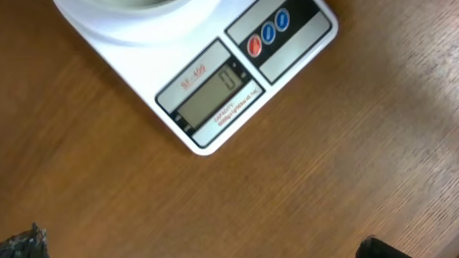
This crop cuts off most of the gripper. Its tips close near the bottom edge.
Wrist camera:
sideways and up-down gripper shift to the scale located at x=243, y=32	Right by 0.028 m, then up by 0.032 m.
